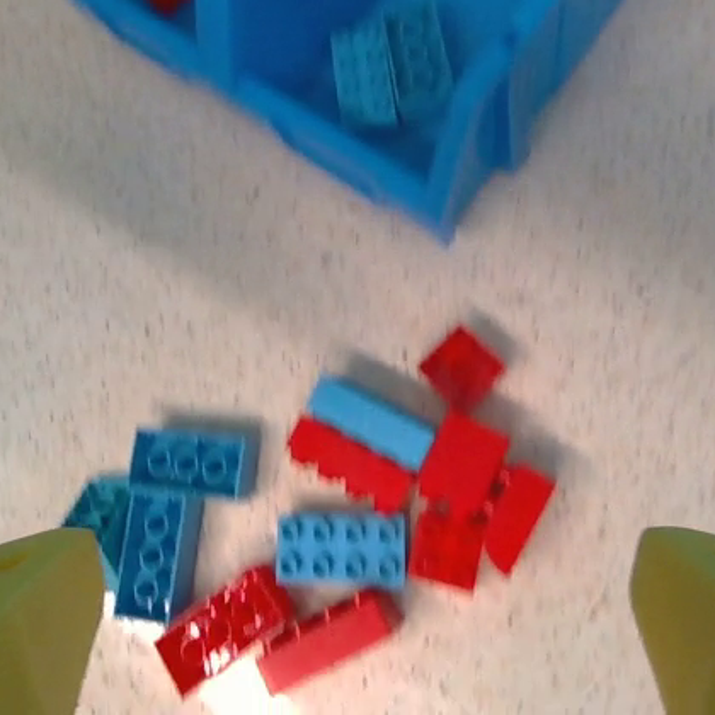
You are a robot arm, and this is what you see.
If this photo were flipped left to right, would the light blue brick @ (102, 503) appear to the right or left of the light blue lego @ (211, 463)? Right.
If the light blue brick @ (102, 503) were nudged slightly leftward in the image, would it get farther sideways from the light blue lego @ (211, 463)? Yes.
